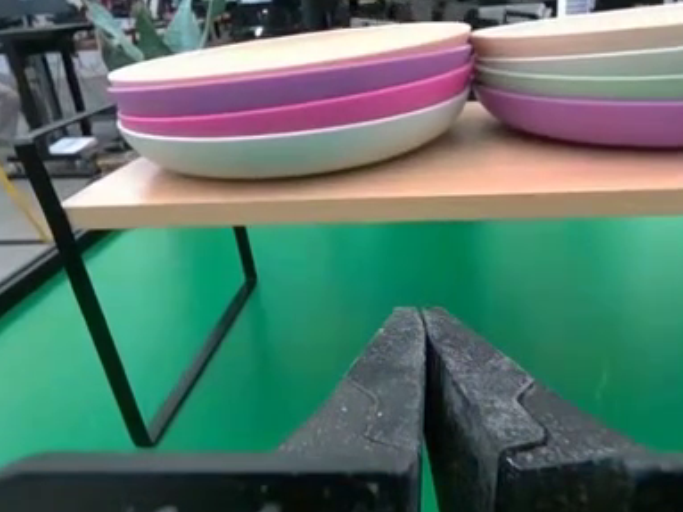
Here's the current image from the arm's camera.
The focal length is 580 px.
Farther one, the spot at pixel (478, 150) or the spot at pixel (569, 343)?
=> the spot at pixel (569, 343)
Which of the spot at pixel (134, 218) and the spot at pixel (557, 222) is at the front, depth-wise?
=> the spot at pixel (134, 218)
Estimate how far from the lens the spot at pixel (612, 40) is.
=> 24.0 centimeters
